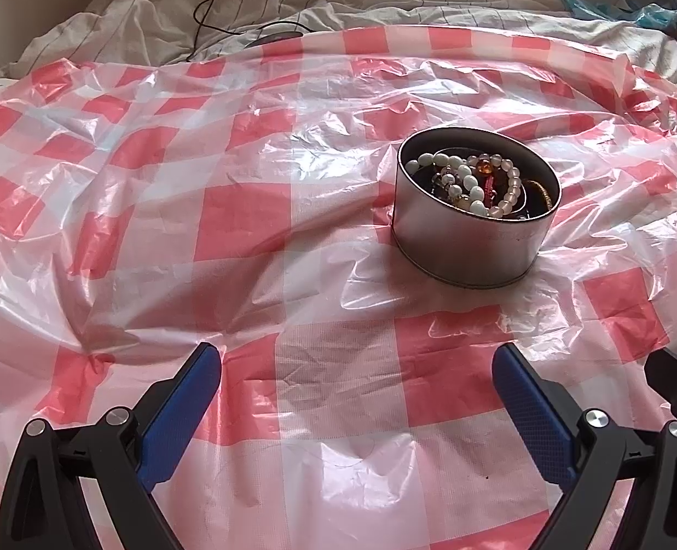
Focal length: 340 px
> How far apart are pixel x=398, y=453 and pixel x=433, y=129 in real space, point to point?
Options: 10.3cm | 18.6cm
18.6cm
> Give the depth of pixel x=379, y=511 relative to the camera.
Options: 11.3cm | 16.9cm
11.3cm
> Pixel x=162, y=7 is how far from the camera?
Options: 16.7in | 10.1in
16.7in
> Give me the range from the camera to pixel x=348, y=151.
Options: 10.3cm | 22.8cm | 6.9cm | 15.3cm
22.8cm
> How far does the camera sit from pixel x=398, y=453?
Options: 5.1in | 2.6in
5.1in
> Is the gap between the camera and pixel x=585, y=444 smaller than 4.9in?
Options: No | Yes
Yes
